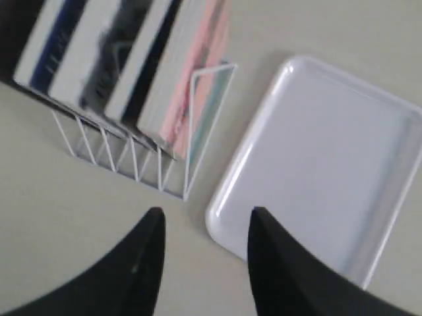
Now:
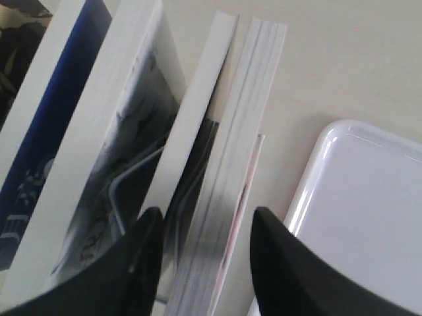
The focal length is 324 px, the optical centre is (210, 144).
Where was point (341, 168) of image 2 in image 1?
[294, 93]
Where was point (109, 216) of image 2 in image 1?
[113, 73]
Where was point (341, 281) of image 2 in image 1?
on the gripper
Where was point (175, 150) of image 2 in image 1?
[156, 16]
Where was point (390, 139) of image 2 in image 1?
[334, 73]
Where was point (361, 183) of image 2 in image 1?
[307, 105]
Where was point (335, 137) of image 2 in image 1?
[292, 70]
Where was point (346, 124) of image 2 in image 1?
[301, 60]
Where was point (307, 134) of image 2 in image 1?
[271, 67]
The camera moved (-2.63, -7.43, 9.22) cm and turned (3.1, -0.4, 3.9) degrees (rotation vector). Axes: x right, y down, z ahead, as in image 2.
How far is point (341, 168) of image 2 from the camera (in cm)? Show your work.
Match in image 1: (294, 93)
Lens distortion: small
Corrected for the turn = (294, 93) rotated by (-3.1, 0.4, -3.9) degrees = (293, 105)
Parallax in y = 105 - 168 = -63 px
Pixels from centre = 105 - 144 = -39 px
Depth = (focal length × move down - pixels from centre × move ahead) / parallax = (324 × (-7.43) - (-39) × 9.22) / (-63) = (-2407.32 - (-359.58)) / (-63) = -2047.74 / (-63) = 32.5 cm
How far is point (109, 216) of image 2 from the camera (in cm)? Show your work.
Match in image 1: (113, 73)
Lens distortion: small
Corrected for the turn = (113, 73) rotated by (-3.1, 0.4, -3.9) degrees = (112, 98)
Parallax in y = 98 - 216 = -118 px
Pixels from centre = 98 - 144 = -46 px
Depth = (focal length × move down - pixels from centre × move ahead) / parallax = (324 × (-7.43) - (-46) × 9.22) / (-118) = (-2407.32 - (-424.12)) / (-118) = -1983.2 / (-118) = 16.8 cm
